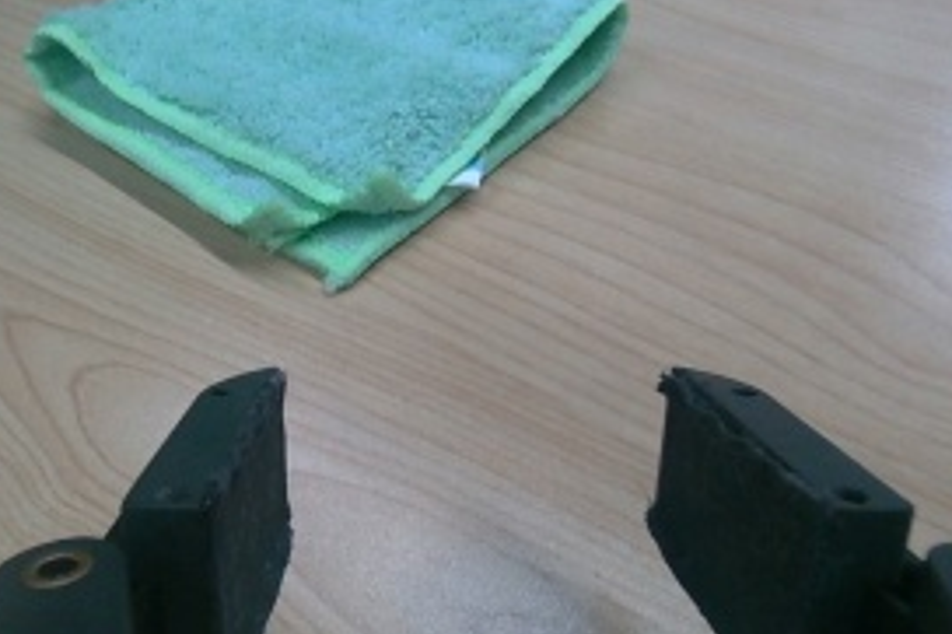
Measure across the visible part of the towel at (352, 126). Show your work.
Actual size ≈ 13.1 cm
Opposite edges: (75, 126), (551, 126)
Size in the image = 551 - 75 = 476 px
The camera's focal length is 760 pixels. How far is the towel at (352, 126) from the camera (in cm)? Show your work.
Depth = focal length · actual size / size in the image = 760 · 13.1 / 476 = 20.9 cm
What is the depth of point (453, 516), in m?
0.14
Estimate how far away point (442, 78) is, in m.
0.20
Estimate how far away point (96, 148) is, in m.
0.22
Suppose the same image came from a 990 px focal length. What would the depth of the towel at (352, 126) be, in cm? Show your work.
Depth = focal length · actual size / size in the image = 990 · 13.1 / 476 = 27.2 cm
